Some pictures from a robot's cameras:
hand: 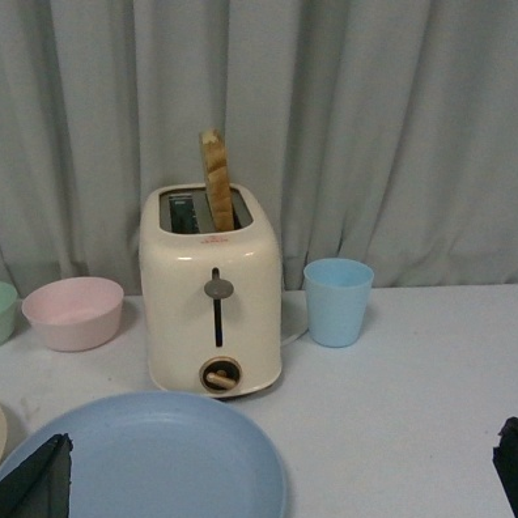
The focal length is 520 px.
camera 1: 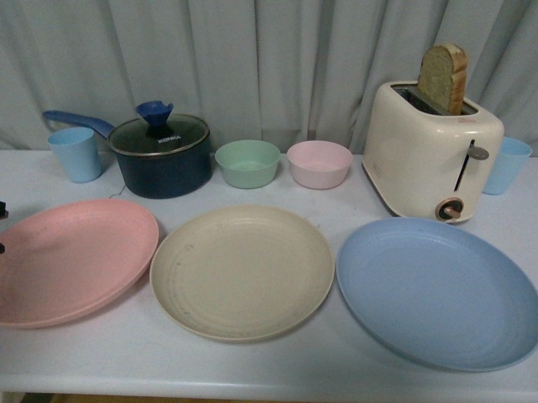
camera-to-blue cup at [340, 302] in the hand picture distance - 561 mm
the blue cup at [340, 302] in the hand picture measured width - 67 mm
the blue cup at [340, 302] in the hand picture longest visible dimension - 105 mm
